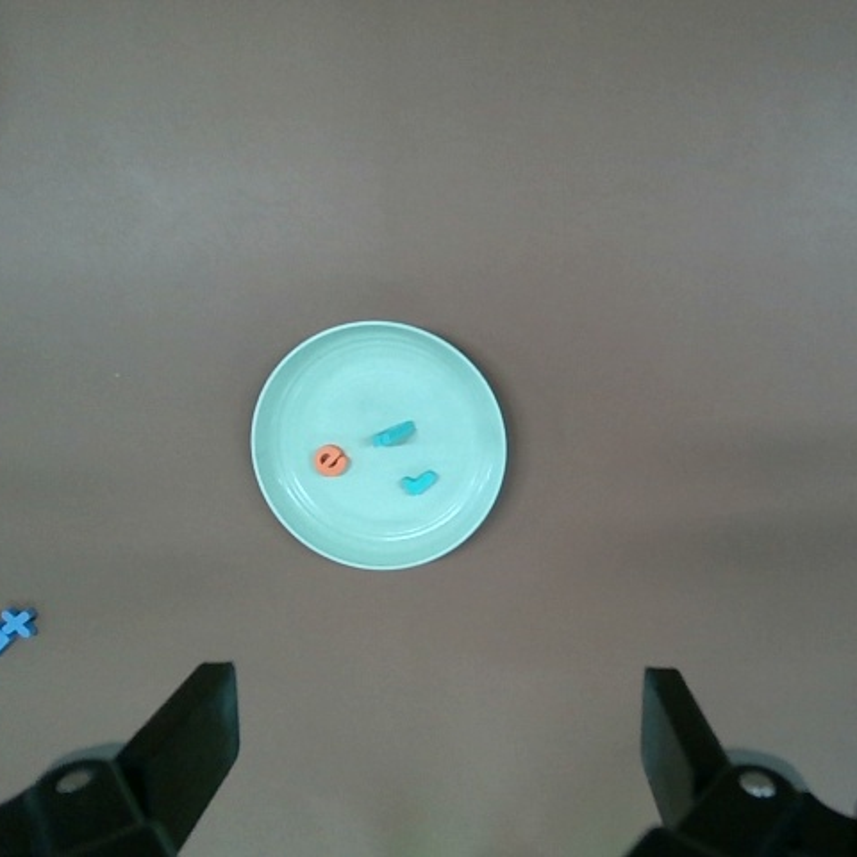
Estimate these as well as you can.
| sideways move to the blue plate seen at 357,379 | 3.6 inches to the left |
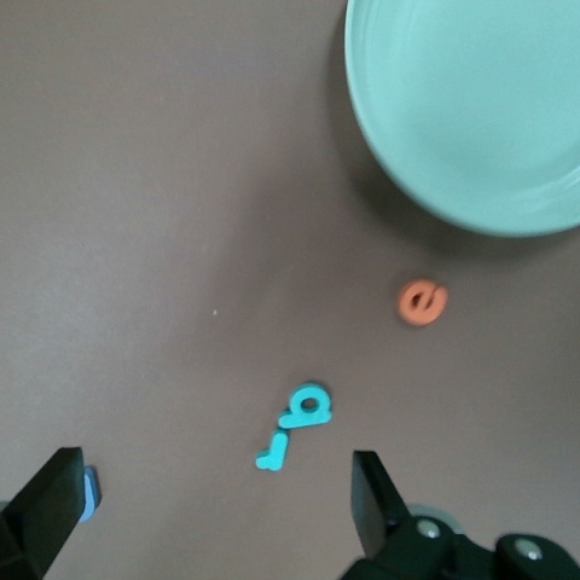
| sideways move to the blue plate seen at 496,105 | 5.8 inches to the right |
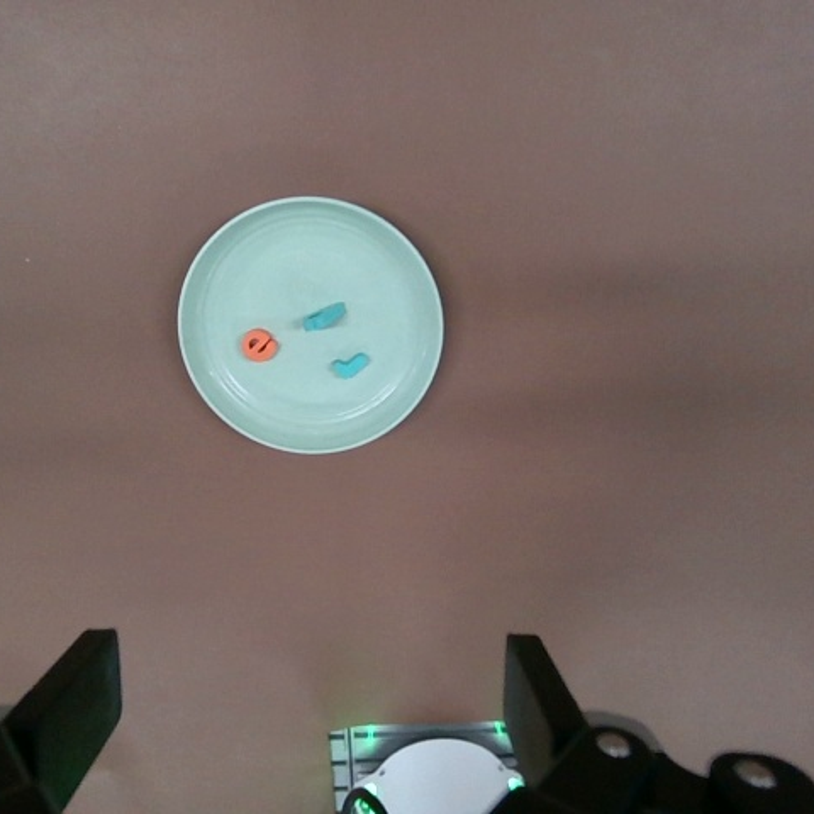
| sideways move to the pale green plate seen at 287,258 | 1.6 inches to the left |
